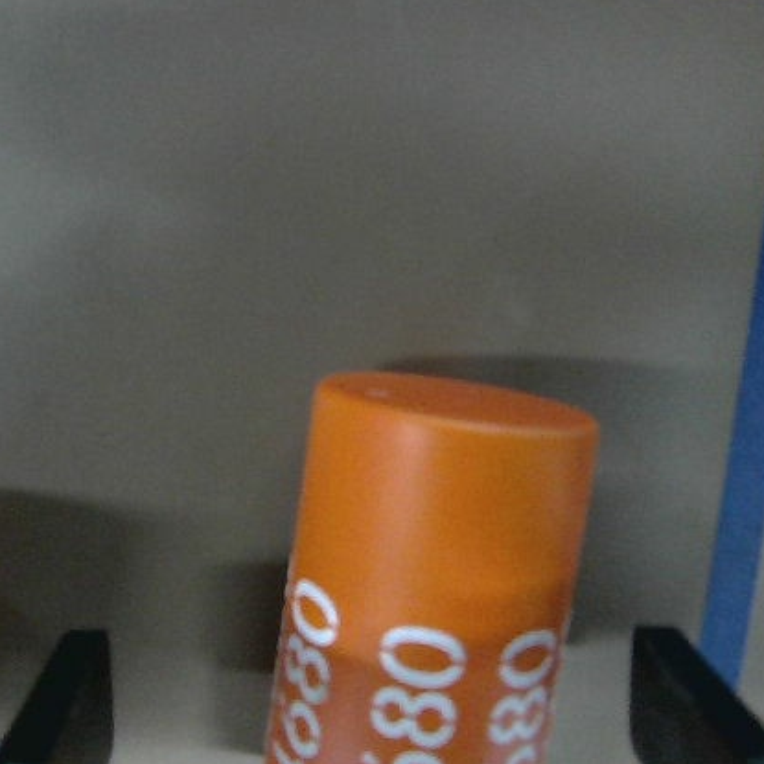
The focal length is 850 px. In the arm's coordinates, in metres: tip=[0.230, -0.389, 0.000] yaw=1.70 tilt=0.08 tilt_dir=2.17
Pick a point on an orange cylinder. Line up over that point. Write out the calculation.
Orange cylinder: at (446, 488)
Where the gripper would land: (376, 640)
Offset right in the image ~ 0.005 m
Offset up in the image ~ 0.040 m
Image right, in the arm's axes = (cos(yaw), sin(yaw)) = (cos(1.70), sin(1.70)) = (-0.129, 0.992)
Image up, in the arm's axes = (-sin(yaw), cos(yaw)) = (-0.992, -0.129)
Move = offset right * image right + offset up * image up = 0.005 * (-0.129, 0.992) + 0.040 * (-0.992, -0.129) = (-0.040, 0.000) m
New position = tip + move = (0.230, -0.389) + (-0.040, 0.000) = (0.190, -0.389) m
Distance to move = sqrt((-0.040)**2 + 0.000**2) = 0.040 m
Lined up before moving (within 0.02 m)? 0.040 >= 0.02, so no
